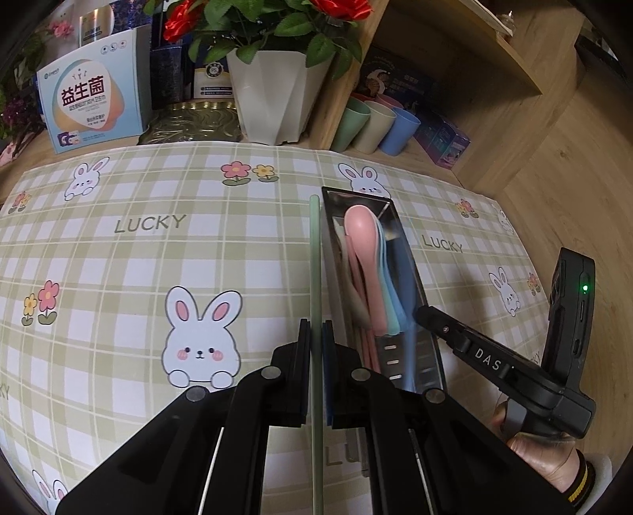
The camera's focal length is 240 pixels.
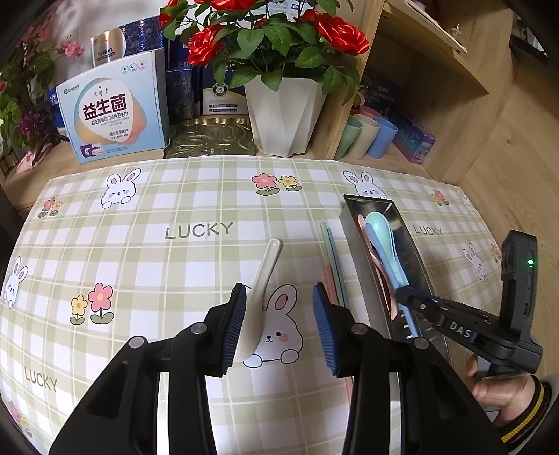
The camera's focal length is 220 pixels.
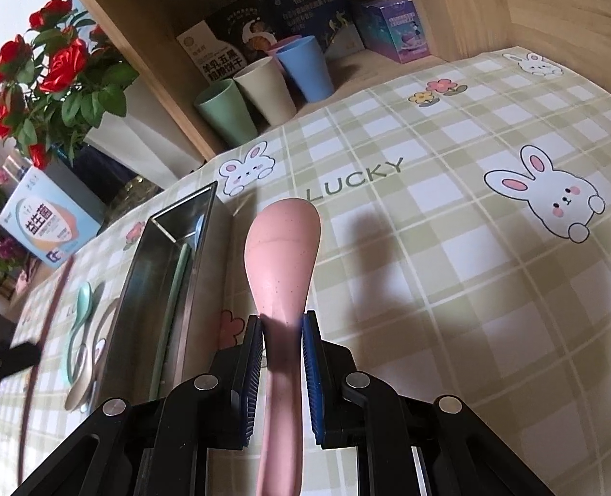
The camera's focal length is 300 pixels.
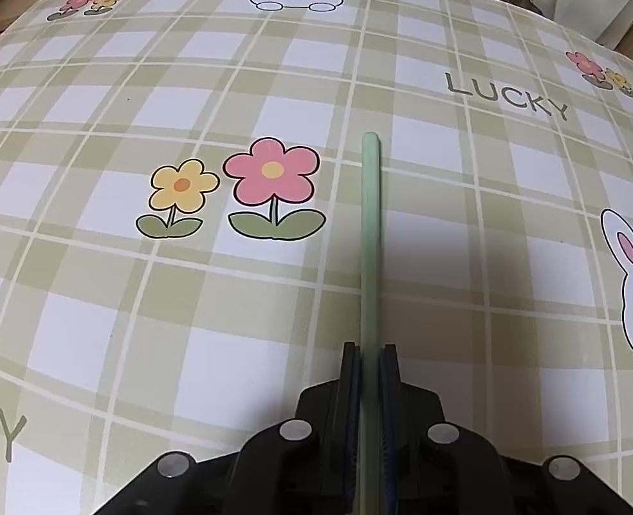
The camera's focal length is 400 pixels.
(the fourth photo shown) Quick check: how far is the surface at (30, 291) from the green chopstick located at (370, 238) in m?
0.146
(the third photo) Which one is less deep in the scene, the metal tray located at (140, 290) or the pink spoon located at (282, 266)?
pink spoon
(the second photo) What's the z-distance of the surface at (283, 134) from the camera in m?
0.387
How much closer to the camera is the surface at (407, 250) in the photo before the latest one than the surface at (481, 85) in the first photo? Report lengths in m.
0.215
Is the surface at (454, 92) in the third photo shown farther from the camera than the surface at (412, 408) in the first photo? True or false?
True
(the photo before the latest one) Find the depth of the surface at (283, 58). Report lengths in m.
0.396
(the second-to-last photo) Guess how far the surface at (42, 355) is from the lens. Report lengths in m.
0.321
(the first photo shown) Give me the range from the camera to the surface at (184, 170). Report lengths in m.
0.287
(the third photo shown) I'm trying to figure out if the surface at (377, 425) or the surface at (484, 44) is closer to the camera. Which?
surface at (377, 425)
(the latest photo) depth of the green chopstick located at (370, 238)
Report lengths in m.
0.156
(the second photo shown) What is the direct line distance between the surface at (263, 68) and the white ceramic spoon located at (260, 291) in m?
0.330
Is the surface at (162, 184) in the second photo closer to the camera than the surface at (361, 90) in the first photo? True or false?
True
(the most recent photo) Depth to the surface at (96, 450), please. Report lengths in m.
0.109
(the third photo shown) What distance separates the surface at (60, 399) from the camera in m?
0.239
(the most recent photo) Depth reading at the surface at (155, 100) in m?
0.188
